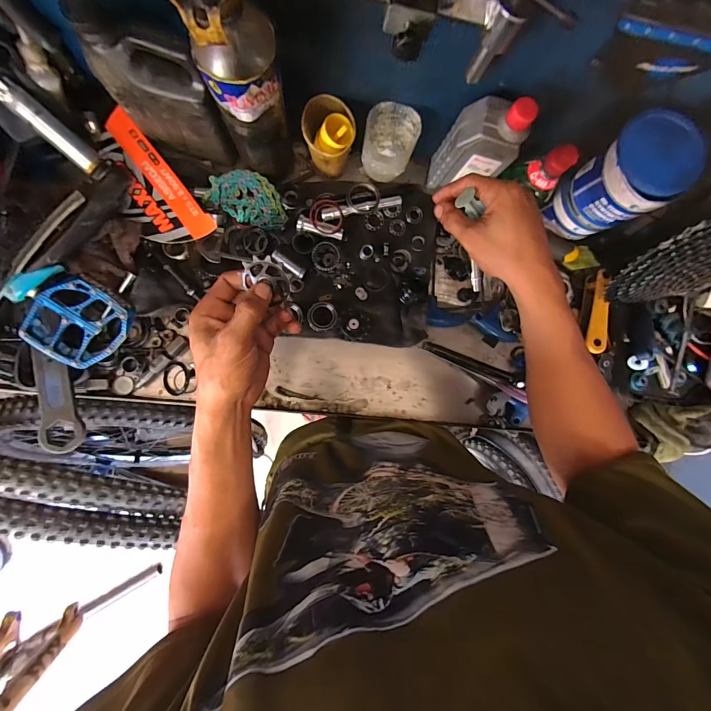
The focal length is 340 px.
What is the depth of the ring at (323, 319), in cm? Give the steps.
Opposite edges: (306, 317), (337, 317)
Physical span ~ 4.6 cm
Span in pixels = 337 - 306 = 31 px
Depth = focal length * physical span / span in pixels = 340 * 4.6 / 31 = 50.5 cm
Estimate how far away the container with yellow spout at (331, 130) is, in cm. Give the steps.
Opposite edges: (329, 94), (329, 177)
Physical span ~ 11.6 cm
Span in pixels = 177 - 94 = 83 px
Depth = focal length * physical span / span in pixels = 340 * 11.6 / 83 = 47.5 cm
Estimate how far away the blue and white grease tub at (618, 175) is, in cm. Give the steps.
Opposite edges: (565, 238), (694, 122)
Physical span ~ 23.5 cm
Span in pixels = sqrt((694 - 565)**2 + (238 - 122)**2) = 173 px
Depth = focal length * physical span / span in pixels = 340 * 23.5 / 173 = 46.2 cm
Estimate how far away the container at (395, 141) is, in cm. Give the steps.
Opposite edges: (390, 101), (390, 182)
Physical span ~ 11.8 cm
Span in pixels = 182 - 101 = 81 px
Depth = focal length * physical span / span in pixels = 340 * 11.8 / 81 = 49.5 cm
